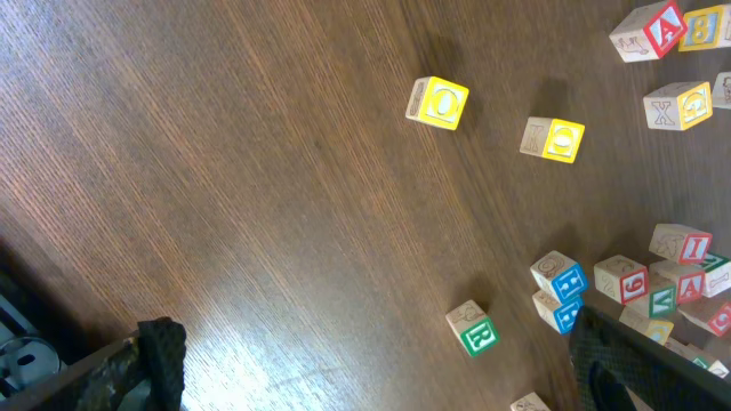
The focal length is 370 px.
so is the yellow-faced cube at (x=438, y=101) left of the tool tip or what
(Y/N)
N
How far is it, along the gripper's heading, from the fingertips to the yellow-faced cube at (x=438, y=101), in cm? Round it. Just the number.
19
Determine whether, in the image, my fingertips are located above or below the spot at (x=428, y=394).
above
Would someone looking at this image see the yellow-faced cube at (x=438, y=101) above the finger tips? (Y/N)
Y
